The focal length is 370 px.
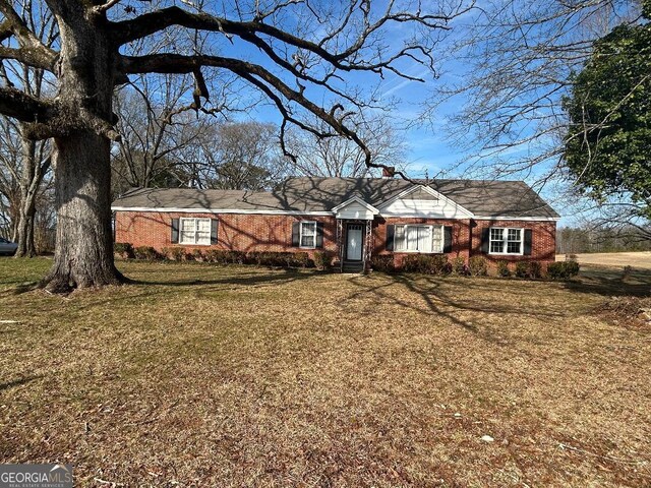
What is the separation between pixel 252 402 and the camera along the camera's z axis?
356cm

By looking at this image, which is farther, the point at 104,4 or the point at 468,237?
the point at 468,237

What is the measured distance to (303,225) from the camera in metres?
18.8

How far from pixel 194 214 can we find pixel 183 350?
52.0 ft

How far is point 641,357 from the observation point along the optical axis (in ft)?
17.6

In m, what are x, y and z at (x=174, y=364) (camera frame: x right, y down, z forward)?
(-1.83, 1.46, 4.46)

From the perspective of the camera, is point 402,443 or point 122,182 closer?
point 402,443

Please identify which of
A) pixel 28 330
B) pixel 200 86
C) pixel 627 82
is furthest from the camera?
pixel 200 86

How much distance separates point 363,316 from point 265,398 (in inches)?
155

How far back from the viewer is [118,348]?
4.99 metres

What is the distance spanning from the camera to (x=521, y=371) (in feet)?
15.3

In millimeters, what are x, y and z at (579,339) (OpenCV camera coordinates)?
(4291, 1608, 6230)

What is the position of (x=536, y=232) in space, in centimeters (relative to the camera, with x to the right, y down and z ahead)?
(984, -55, 1719)

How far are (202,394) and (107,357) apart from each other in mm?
1821

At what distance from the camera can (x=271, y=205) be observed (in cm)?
1934

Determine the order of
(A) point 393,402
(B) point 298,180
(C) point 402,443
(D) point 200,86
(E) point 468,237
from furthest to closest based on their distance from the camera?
(B) point 298,180
(E) point 468,237
(D) point 200,86
(A) point 393,402
(C) point 402,443

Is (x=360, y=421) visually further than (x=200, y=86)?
No

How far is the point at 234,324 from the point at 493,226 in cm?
1474

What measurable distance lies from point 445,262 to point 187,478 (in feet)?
50.4

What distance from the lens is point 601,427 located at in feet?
10.9

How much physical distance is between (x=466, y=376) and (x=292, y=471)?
2683mm

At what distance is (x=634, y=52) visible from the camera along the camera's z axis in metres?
7.28

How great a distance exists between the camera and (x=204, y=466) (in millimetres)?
2561
